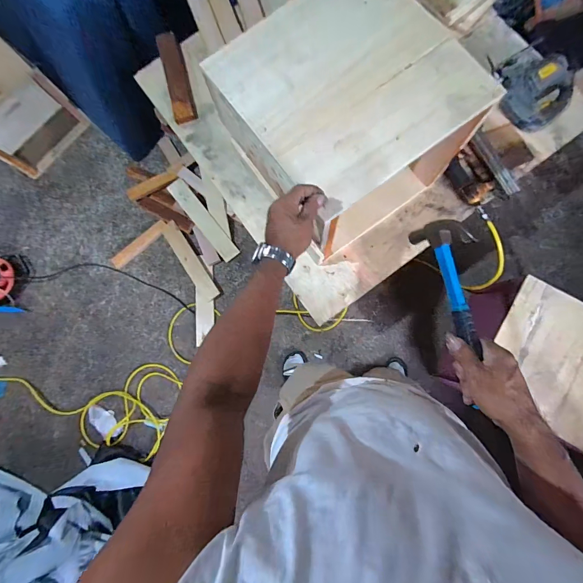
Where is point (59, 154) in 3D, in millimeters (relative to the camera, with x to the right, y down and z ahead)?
(-1176, -694, 1597)

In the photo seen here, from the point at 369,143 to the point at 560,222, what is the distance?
1403 mm

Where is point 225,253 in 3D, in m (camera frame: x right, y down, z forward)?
(-0.304, -0.176, 1.444)

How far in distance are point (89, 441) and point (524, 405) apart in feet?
5.213

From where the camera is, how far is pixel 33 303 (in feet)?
4.828

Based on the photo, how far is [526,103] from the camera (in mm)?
881

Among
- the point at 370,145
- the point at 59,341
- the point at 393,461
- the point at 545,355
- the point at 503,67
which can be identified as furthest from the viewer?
the point at 59,341

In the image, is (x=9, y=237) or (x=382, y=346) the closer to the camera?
(x=382, y=346)

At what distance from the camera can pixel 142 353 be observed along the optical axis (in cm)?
140.6

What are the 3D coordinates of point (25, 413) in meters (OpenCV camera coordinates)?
(-1.207, 0.553, 1.432)

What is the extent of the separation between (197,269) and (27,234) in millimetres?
925

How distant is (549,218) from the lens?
1.478m

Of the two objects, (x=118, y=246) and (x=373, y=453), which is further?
(x=118, y=246)

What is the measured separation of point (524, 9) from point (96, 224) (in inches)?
89.69

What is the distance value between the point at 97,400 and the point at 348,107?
1485mm

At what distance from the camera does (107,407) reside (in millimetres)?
1370

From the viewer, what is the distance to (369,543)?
0.186 meters

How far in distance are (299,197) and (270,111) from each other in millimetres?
233

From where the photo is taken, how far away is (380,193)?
2.906 ft

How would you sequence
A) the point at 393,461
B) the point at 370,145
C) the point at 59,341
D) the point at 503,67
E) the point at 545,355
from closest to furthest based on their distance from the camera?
the point at 393,461
the point at 370,145
the point at 503,67
the point at 545,355
the point at 59,341

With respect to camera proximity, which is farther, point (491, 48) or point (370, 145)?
point (491, 48)

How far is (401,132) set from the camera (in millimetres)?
569

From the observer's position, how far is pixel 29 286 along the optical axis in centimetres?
148.8
